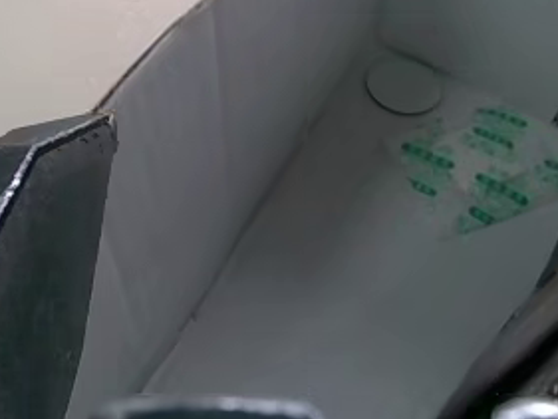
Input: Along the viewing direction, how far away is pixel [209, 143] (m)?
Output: ~0.157 m
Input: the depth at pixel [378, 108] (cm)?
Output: ~23.7 cm
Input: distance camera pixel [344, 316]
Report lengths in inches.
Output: ~8.0 in
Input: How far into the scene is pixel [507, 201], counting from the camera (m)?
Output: ~0.223 m
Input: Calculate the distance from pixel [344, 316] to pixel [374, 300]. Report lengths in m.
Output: ~0.009 m
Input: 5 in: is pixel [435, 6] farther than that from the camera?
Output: yes
